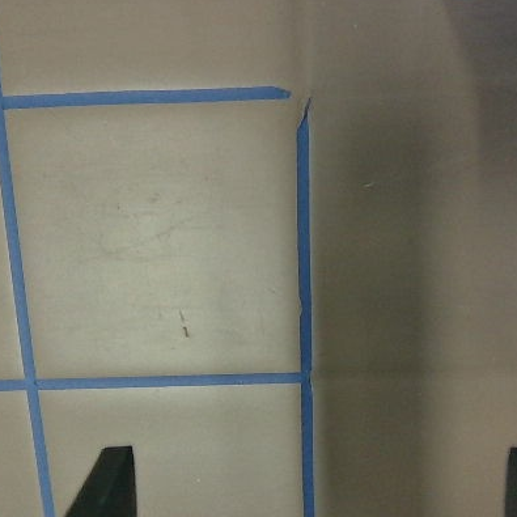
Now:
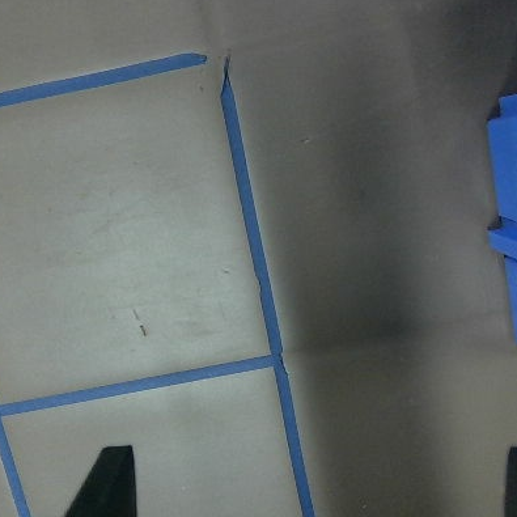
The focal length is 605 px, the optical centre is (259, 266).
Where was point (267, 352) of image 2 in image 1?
[297, 369]
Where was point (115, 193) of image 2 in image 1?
[183, 202]
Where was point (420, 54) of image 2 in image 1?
[487, 123]
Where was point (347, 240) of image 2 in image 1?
[389, 280]
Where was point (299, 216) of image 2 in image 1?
[348, 252]
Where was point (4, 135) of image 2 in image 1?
[88, 132]
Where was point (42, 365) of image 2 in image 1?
[85, 349]
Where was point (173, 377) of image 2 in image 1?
[206, 379]
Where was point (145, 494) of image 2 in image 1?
[161, 480]
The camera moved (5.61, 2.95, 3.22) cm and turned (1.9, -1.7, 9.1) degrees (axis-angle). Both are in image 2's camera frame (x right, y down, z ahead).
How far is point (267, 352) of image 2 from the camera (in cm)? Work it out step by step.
In image 1: (297, 369)
Lens distortion: small
Without the rotation = (297, 369) rotated by (-1.9, 1.7, -9.1) degrees = (333, 381)
Parallax in x = 333 - 267 = 66 px
Pixels from centre = 333 - 259 = 74 px
Depth = (focal length * move right - pixels from centre * move ahead) / parallax = (605 * 5.61 - 74 * 3.22) / 66 = (3394.05 - 238.28) / 66 = 3155.77 / 66 = 47.8 cm
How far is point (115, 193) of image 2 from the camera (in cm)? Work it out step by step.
In image 1: (183, 202)
Lens distortion: small
Without the rotation = (183, 202) rotated by (-1.9, 1.7, -9.1) degrees = (194, 234)
Parallax in x = 194 - 115 = 79 px
Pixels from centre = 194 - 259 = -65 px
Depth = (focal length * move right - pixels from centre * move ahead) / parallax = (605 * 5.61 - (-65) * 3.22) / 79 = (3394.05 - (-209.3)) / 79 = 3603.35 / 79 = 45.6 cm
